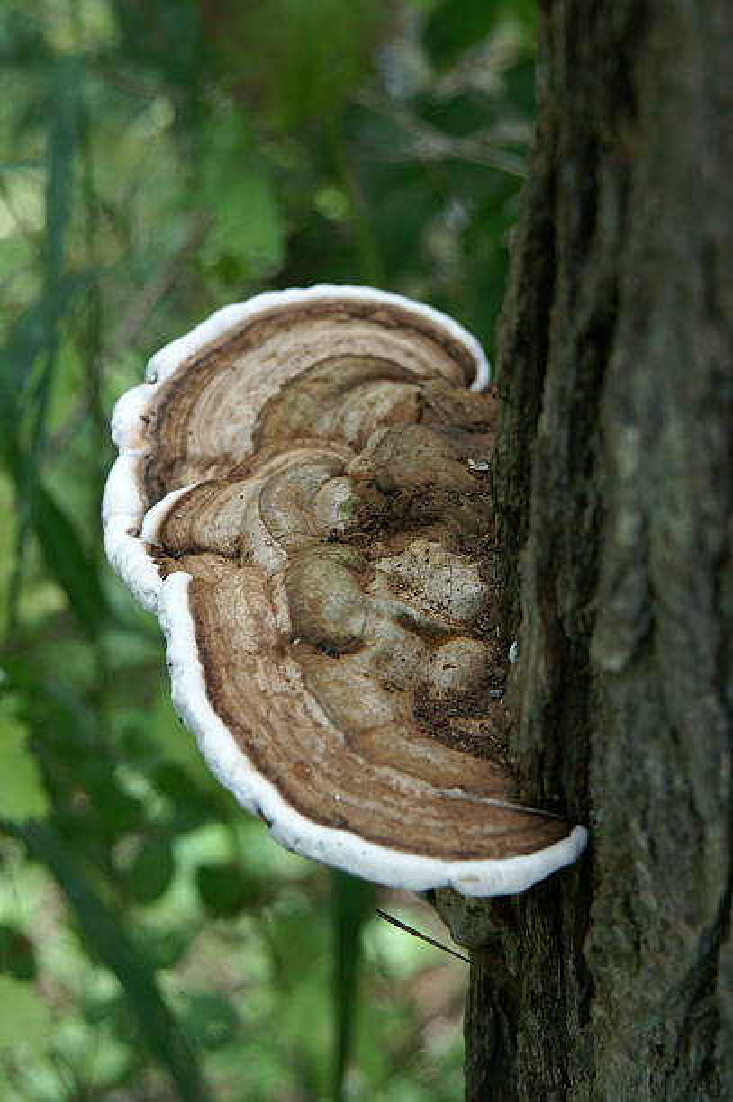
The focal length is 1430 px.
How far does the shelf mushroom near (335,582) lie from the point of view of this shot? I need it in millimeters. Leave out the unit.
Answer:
403
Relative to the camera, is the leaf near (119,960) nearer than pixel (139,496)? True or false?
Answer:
False
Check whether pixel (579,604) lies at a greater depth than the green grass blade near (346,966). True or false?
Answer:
False
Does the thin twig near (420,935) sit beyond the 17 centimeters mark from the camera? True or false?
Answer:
True
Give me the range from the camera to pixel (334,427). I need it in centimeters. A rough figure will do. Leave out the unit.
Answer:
46
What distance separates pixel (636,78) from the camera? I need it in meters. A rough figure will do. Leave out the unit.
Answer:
0.31
